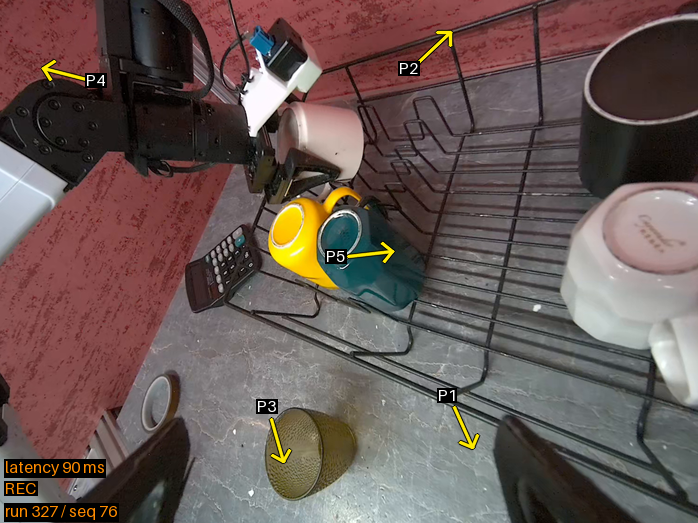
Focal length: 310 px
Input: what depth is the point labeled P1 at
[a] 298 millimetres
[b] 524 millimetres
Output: [a] 298 millimetres
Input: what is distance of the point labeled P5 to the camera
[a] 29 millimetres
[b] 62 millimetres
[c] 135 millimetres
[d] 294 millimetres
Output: [d] 294 millimetres
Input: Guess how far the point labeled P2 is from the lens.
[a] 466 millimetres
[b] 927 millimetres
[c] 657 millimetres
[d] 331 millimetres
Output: [d] 331 millimetres
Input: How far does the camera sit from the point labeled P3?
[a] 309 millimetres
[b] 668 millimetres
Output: [a] 309 millimetres
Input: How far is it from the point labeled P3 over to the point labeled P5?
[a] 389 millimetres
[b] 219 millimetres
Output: [b] 219 millimetres
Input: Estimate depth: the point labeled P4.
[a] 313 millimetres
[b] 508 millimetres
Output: [b] 508 millimetres
